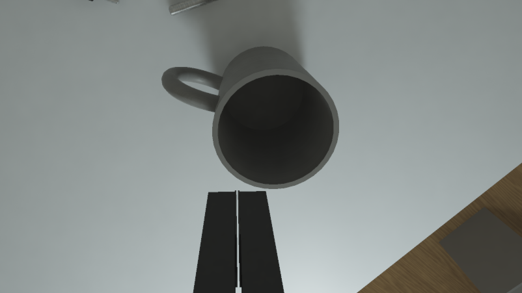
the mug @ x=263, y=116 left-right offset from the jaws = Right: 23 millimetres.
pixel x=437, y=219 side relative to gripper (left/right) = Right.
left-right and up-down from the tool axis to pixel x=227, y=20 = Left: 6 millimetres; up: 75 millimetres.
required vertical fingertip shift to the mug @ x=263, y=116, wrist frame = Up: 2 millimetres.
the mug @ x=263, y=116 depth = 288 millimetres.
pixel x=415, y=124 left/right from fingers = Right: 151 millimetres.
